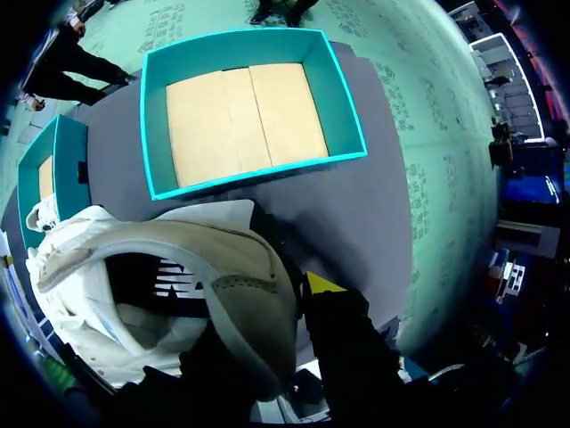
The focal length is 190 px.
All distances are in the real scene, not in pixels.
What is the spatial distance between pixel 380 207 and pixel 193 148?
1.671ft

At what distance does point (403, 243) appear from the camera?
1.783 feet

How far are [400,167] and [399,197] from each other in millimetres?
97

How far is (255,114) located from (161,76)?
0.813ft

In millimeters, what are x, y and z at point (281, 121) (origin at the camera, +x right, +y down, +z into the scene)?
(-17, -191, 403)

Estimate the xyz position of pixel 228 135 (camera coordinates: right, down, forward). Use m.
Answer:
(-0.131, -0.150, 0.375)

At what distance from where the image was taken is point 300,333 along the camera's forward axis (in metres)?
0.460

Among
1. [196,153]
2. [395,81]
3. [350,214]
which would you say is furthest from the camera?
[395,81]

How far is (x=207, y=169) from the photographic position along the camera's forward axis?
369mm

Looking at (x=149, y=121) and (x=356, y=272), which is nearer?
(x=149, y=121)

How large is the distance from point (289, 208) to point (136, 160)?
38.6 cm

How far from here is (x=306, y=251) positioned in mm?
448

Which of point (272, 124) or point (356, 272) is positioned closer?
point (272, 124)

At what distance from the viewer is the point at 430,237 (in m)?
1.713

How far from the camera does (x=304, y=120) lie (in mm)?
417

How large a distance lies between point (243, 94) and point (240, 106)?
35mm

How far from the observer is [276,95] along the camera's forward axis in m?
0.394

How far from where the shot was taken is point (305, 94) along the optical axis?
412 mm

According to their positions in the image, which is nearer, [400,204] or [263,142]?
[263,142]

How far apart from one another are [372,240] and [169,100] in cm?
65.0

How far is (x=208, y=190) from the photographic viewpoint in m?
0.315

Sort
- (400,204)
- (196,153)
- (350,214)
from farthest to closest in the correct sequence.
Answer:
(400,204), (350,214), (196,153)

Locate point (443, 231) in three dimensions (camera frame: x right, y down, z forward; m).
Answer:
(1.993, 0.336, 1.807)
